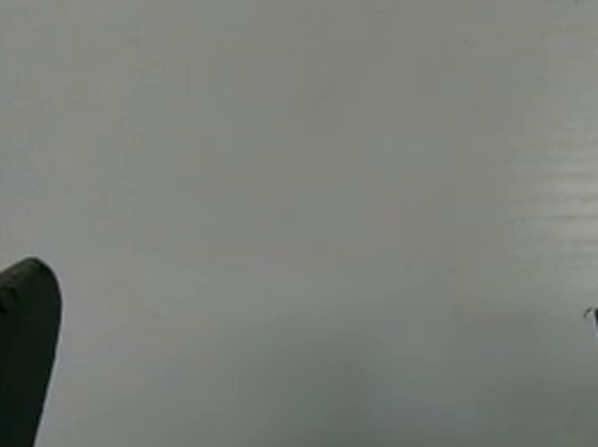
distant one of the spot at (335, 404), the spot at (14, 344)	spot at (335, 404)
far object the spot at (21, 363) vs the spot at (301, 255)	spot at (301, 255)
estimated depth of the spot at (129, 443) (cm)	30.7
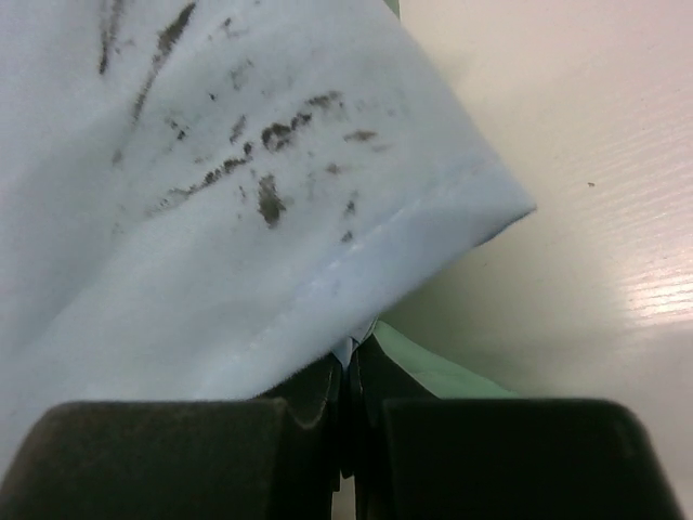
distant one of the spot at (571, 323), the spot at (292, 386)	spot at (571, 323)
far object the spot at (505, 372) vs the spot at (379, 380)	spot at (505, 372)
estimated depth of the spot at (589, 89) (cm)	18.4
